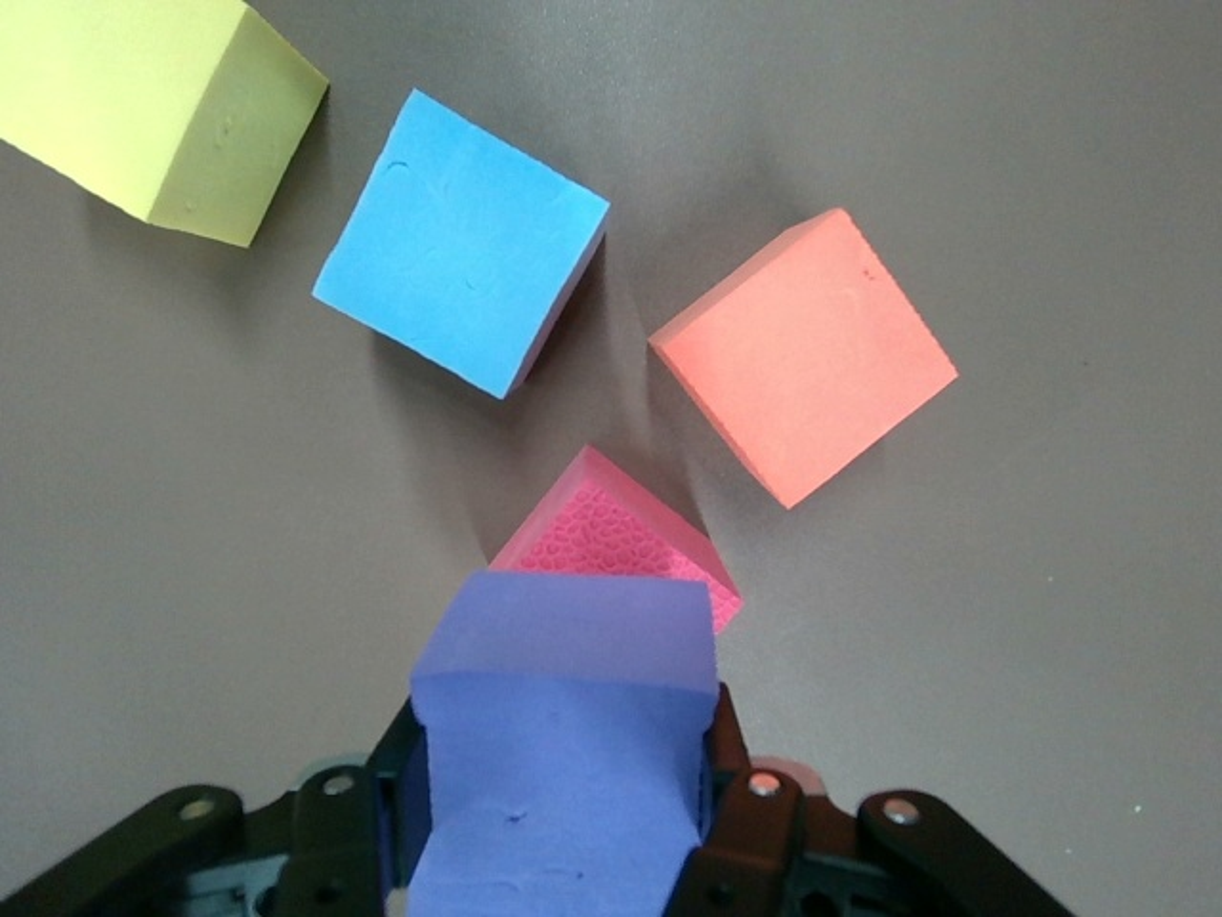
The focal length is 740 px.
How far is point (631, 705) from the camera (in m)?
0.132
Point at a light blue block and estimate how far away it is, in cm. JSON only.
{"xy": [463, 241], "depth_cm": 19.8}
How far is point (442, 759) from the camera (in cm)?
13.6
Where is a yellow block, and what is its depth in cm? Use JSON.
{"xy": [153, 106], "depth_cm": 18.8}
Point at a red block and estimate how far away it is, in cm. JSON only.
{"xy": [621, 549], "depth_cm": 21.3}
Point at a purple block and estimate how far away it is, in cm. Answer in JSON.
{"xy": [564, 738], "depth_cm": 13.4}
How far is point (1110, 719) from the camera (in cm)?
29.6
